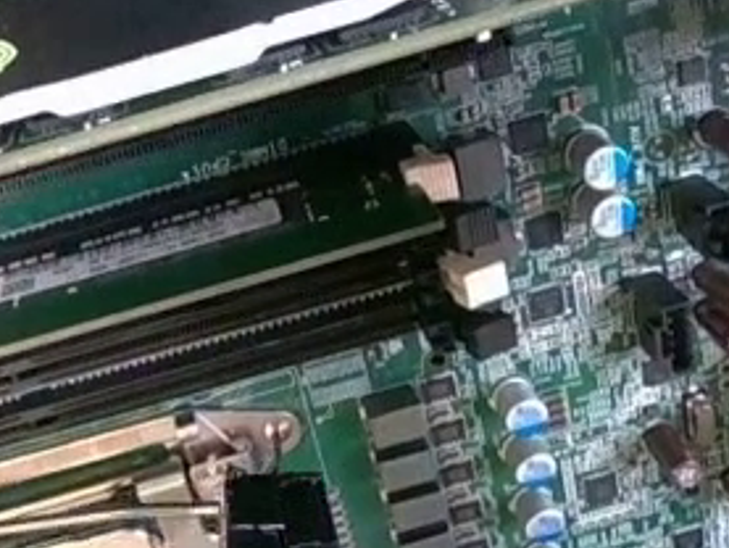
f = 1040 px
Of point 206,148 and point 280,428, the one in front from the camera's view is point 206,148.
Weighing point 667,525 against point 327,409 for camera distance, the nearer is point 327,409.
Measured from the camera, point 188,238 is 6 inches away.
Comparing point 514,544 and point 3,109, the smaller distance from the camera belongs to point 3,109.
